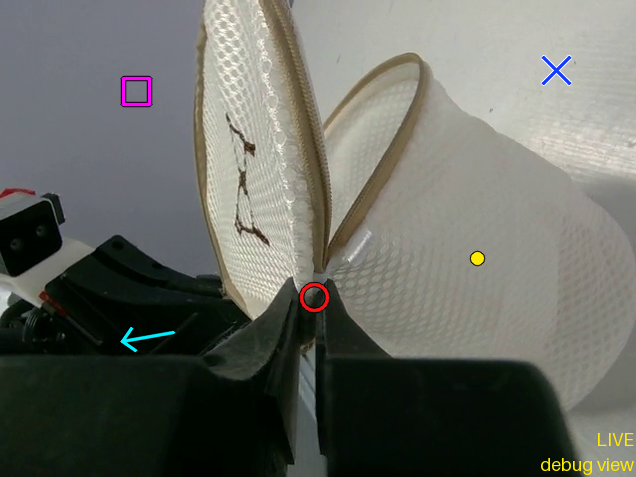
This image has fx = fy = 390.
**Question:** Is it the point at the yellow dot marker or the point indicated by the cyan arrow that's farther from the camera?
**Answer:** the point indicated by the cyan arrow

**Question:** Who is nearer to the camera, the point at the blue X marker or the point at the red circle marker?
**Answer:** the point at the red circle marker

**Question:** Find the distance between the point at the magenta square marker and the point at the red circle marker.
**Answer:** ~676 millimeters

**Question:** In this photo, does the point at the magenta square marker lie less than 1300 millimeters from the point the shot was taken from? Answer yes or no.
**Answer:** yes

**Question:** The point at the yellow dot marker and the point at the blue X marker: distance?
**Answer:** ~194 millimeters

